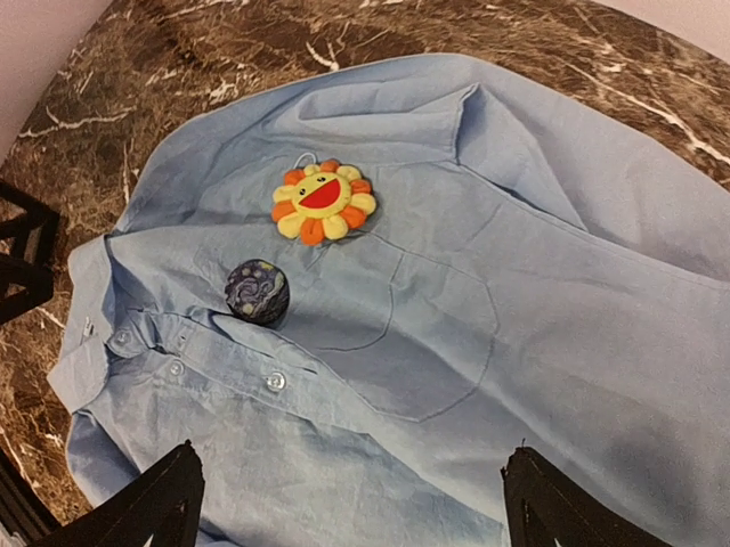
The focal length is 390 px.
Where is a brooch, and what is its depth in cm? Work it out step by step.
Location: (322, 202)
Endpoints: (273, 217), (370, 187)
Size in the image = √((370 − 273)² + (217 − 187)²) = 102 px
Physical size ≈ 6.9 cm
Distance from the camera = focal length × physical size ÷ size in the image = 390 × 6.9 ÷ 102 = 26.4 cm
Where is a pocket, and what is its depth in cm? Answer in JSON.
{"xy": [434, 331], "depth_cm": 21.3}
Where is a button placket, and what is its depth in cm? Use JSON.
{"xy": [242, 367], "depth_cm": 23.3}
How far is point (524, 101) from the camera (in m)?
0.256
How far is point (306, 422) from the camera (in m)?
0.216
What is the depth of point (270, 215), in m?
0.276
